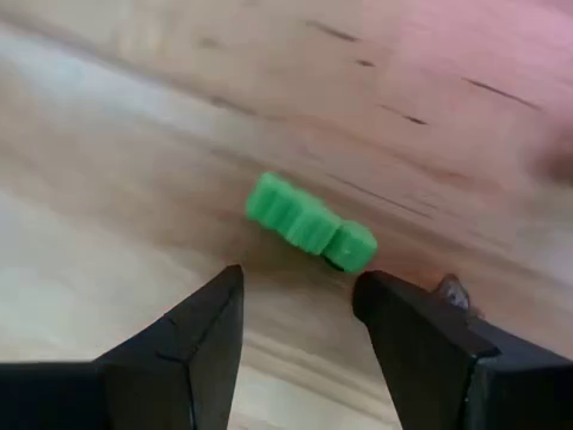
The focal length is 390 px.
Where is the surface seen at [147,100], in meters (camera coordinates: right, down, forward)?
(-0.035, -0.029, 0.097)

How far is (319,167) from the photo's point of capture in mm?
98

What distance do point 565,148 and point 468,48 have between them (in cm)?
3.3

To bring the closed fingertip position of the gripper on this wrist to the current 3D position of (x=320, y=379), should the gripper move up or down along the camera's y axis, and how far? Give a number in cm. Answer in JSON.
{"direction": "down", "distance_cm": 2.9}

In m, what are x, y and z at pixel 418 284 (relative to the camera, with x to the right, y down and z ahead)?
(0.035, 0.018, 0.103)

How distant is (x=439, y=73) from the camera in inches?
3.60

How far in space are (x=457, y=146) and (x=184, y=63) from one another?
0.070 m

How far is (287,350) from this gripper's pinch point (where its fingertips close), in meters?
0.021

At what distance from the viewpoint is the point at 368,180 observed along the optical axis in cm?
9.8

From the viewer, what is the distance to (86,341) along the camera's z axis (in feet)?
0.371

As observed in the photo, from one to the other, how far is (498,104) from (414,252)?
0.133 feet

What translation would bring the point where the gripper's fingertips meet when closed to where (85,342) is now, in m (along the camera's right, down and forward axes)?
(-0.067, 0.020, 0.004)

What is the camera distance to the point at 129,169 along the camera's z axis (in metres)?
0.101

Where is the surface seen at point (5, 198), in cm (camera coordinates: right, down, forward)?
(-7.9, -0.4, 10.5)

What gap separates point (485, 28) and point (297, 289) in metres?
0.077

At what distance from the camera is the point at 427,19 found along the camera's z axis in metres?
0.089

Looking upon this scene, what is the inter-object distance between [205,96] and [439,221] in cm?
6.7

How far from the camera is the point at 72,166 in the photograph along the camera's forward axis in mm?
102

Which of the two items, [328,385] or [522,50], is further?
[328,385]

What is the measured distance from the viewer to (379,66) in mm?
92

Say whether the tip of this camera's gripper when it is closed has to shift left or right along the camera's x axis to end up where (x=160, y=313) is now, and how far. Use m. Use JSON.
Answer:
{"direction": "left", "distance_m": 0.043}

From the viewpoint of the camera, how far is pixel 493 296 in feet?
0.336

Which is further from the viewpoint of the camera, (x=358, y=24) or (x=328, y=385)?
(x=328, y=385)

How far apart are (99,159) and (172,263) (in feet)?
0.111
